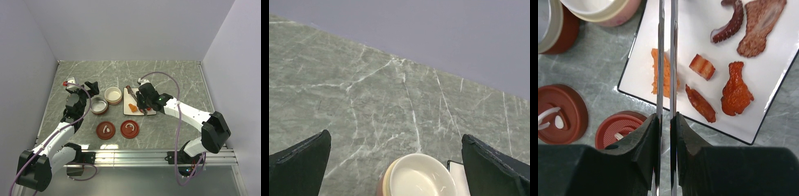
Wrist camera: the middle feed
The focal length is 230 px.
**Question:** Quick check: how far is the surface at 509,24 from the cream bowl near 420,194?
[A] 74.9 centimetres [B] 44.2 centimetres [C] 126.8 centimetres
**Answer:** B

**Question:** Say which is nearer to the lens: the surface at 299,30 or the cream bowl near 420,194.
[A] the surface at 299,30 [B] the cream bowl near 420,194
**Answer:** B

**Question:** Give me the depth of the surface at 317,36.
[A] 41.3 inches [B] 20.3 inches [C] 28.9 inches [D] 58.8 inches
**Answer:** B

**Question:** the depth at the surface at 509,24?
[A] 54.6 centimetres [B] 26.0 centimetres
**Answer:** A

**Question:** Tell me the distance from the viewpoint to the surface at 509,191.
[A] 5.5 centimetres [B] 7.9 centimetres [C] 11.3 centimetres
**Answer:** B

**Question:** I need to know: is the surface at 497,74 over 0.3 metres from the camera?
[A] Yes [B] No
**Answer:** A

